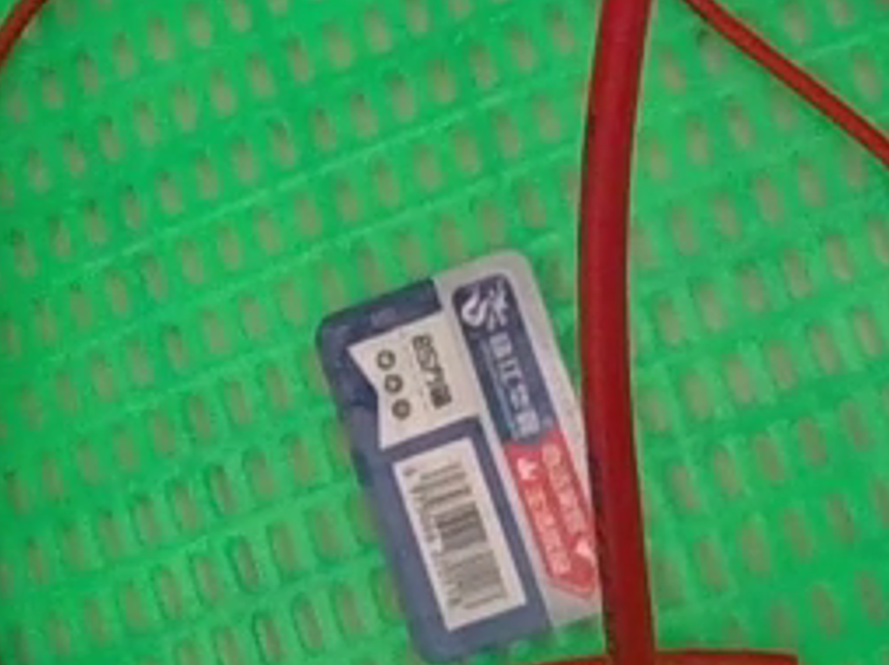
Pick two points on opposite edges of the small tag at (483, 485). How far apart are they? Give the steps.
Actual size ≈ 5.5 cm
Edge pixels: (416, 284), (534, 636)
Size in the image = √((534 − 416)² + (636 − 284)²) = 371 px
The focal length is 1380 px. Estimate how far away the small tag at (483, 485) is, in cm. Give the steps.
Distance = focal length × actual size ÷ size in the image = 1380 × 5.5 ÷ 371 = 20.5 cm
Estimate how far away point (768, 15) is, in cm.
20.3
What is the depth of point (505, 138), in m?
0.207
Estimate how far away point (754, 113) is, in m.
0.202
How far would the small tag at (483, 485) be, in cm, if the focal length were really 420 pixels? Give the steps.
Distance = focal length × actual size ÷ size in the image = 420 × 5.5 ÷ 371 = 6.2 cm
